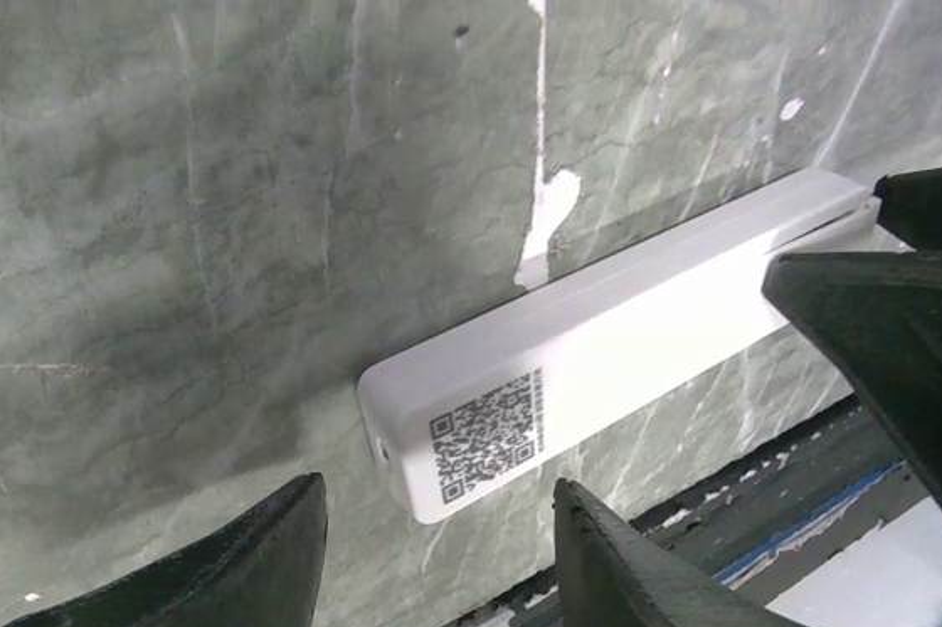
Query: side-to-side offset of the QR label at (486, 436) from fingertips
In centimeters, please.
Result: Just about 1.0 cm to the right.
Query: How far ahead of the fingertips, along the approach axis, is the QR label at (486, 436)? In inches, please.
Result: Close to 0.6 in.
